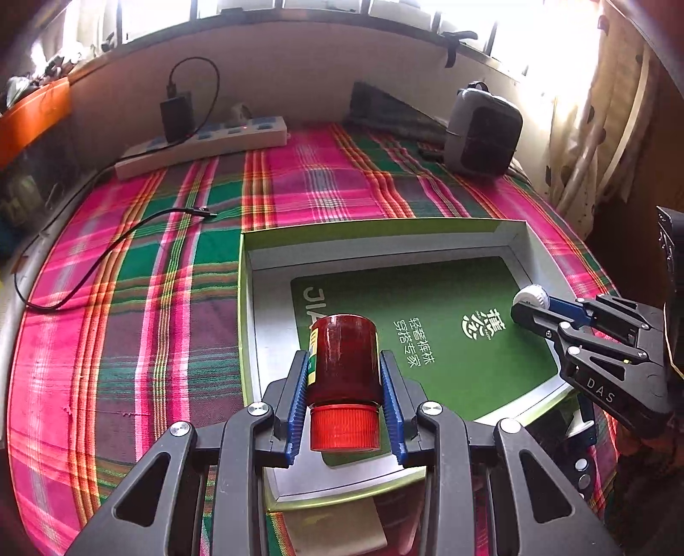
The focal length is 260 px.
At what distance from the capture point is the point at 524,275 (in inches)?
8.05

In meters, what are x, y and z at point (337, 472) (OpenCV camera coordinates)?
(-0.002, 0.088, 0.106)

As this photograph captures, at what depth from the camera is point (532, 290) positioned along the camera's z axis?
0.158 m

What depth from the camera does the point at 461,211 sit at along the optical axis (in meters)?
0.262

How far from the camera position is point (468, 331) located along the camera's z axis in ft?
0.536

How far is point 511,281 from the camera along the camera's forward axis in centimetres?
19.8

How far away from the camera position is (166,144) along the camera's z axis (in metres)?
0.263

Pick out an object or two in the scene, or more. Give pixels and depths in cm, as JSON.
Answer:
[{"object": "red bottle", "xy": [345, 361], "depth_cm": 9.8}]

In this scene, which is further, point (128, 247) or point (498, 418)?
point (128, 247)

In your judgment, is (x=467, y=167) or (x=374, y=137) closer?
(x=467, y=167)

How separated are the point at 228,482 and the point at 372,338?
0.078m

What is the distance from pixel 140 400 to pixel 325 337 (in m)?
0.120

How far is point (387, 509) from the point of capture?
0.085 meters

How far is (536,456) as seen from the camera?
0.046 metres

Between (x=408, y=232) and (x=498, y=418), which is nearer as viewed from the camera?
(x=498, y=418)

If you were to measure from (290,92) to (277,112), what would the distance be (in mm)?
42

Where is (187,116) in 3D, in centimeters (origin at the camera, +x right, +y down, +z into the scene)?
(-20.8, -23.5, 25.3)

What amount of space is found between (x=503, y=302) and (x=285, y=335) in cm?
16.6
